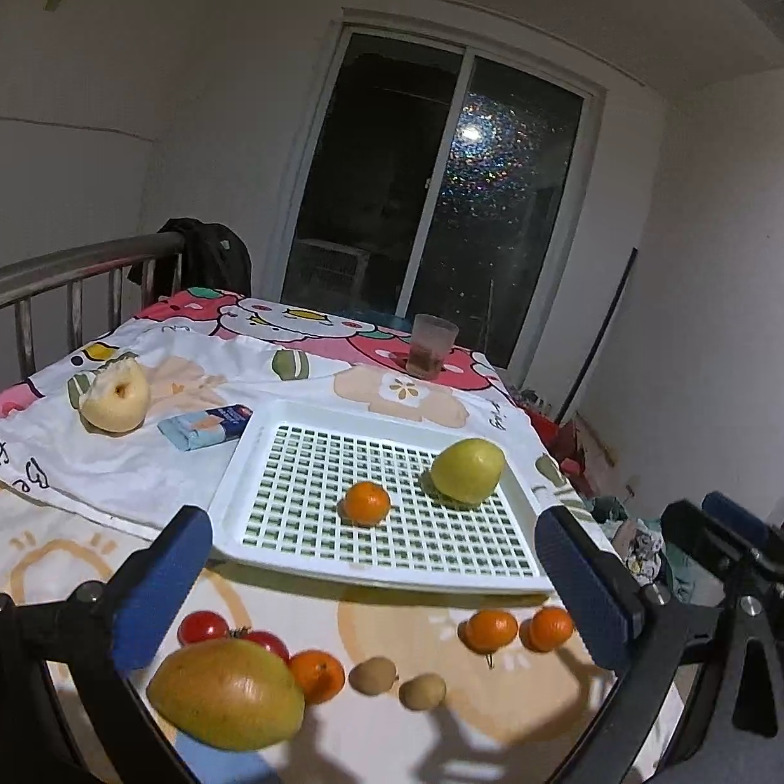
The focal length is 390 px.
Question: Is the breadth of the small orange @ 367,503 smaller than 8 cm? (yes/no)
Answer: yes

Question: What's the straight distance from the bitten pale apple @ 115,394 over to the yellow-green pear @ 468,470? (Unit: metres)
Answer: around 0.37 m

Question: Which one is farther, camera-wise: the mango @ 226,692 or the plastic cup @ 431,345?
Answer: the plastic cup

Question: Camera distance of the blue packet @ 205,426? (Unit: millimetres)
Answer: around 395 mm

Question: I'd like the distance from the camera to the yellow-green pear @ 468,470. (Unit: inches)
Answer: around 15 in

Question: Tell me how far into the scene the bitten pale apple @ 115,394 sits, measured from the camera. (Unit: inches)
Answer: around 13 in

